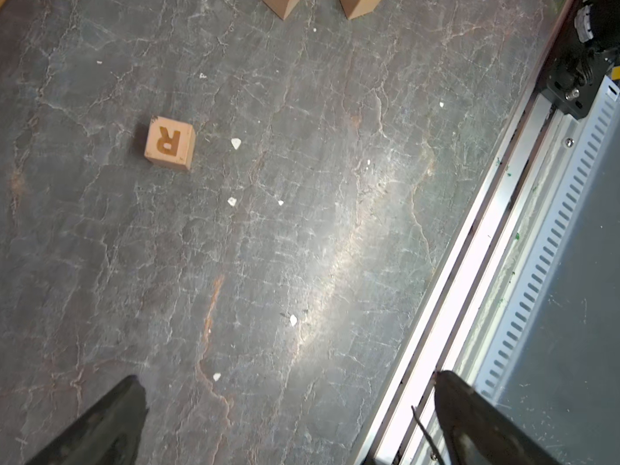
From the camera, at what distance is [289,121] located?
0.877 feet

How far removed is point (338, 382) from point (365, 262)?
110mm

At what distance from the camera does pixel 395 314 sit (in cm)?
30.6

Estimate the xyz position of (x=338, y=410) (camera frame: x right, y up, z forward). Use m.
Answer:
(0.026, -0.159, 0.291)

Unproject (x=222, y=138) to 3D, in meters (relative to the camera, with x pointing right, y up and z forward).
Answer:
(-0.077, 0.077, 0.251)

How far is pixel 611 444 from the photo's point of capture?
1.292 ft

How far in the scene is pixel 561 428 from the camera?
371 millimetres

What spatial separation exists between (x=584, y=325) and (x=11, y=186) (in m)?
0.588

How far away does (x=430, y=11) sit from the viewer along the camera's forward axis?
0.306 metres

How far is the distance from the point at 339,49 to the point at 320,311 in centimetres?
23.4

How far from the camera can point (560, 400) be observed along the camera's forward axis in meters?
0.369

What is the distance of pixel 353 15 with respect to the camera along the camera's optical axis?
27.5cm

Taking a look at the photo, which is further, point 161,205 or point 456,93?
point 456,93

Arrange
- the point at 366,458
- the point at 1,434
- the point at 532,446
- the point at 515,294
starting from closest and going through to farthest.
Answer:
the point at 532,446
the point at 1,434
the point at 366,458
the point at 515,294

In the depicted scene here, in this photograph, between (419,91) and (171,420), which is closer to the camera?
(171,420)

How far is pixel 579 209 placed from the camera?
36.9cm

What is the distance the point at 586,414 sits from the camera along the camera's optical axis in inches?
14.99

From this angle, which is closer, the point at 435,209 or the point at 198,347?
the point at 198,347

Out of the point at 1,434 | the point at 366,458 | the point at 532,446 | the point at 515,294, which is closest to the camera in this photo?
the point at 532,446

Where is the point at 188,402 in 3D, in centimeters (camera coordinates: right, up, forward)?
(-10.4, -13.5, 25.1)

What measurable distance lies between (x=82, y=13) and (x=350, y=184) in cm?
25.9

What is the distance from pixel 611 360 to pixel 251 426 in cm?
43.4

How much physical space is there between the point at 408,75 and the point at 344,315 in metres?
0.233
